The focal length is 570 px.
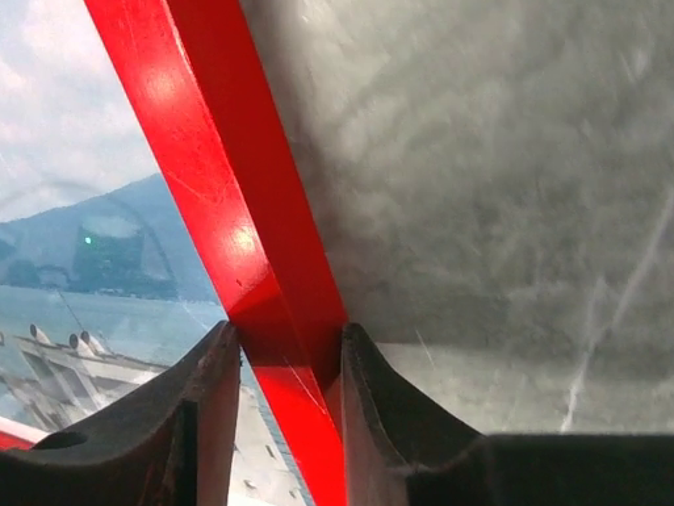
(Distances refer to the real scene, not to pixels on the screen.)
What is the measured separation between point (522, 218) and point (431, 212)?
19 mm

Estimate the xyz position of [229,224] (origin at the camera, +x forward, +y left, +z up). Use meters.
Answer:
(0.125, 0.024, 0.006)

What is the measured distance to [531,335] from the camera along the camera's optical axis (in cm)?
12.9

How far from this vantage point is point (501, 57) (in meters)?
0.10

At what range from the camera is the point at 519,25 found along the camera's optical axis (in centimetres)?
9.5

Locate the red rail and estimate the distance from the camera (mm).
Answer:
[220,171], 118 mm

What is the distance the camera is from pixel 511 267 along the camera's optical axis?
0.12 metres

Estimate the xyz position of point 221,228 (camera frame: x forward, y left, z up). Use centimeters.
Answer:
(12.7, 2.6, 0.6)

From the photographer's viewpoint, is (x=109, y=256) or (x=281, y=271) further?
(x=109, y=256)

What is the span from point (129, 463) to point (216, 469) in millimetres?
47

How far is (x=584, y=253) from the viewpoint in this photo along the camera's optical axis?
4.43 inches

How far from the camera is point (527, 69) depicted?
0.10m

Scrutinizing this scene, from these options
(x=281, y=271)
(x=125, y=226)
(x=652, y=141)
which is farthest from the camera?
(x=125, y=226)

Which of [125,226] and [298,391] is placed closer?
[298,391]

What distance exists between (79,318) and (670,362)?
0.19m

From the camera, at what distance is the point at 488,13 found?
3.79 inches

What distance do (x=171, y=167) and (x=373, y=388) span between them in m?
0.07

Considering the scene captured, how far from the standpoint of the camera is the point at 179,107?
0.11 meters
